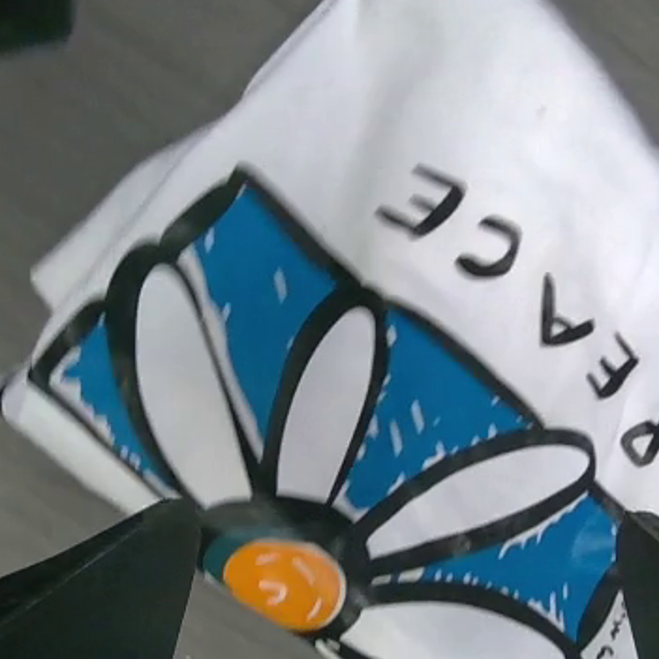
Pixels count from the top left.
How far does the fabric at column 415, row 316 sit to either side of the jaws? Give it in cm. 0.2 right
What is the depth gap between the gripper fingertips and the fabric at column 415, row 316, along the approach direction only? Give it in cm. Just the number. 10.2
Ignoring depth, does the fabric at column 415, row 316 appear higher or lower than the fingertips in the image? higher
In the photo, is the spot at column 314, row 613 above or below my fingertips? below
